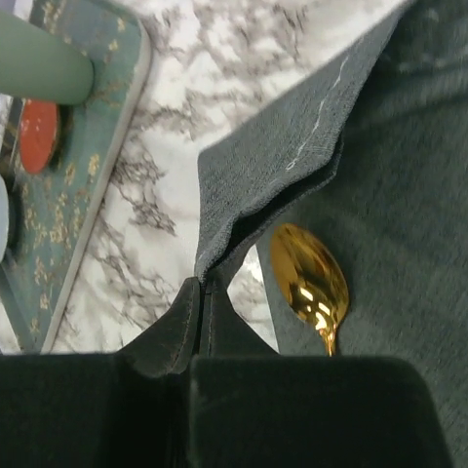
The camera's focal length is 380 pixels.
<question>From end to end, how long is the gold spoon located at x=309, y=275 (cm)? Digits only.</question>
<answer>6.6</answer>
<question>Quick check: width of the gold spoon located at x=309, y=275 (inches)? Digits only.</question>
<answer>1.4</answer>
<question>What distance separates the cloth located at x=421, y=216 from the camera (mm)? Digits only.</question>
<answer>195</answer>
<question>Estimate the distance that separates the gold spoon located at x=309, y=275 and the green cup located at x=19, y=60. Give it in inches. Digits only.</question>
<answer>13.3</answer>
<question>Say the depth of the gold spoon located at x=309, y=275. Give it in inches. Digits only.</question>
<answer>8.4</answer>
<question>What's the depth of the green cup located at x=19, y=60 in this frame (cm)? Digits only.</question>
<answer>35.8</answer>
